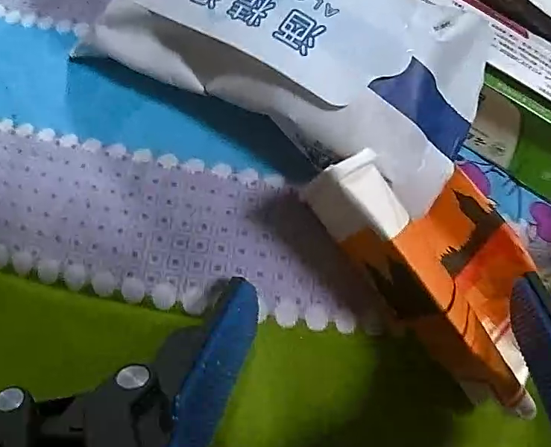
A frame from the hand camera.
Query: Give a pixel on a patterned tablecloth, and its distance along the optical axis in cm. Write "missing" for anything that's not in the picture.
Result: (9, 218), 12.4 centimeters
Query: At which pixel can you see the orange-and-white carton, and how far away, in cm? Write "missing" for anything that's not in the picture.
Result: (441, 270), 10.0 centimeters
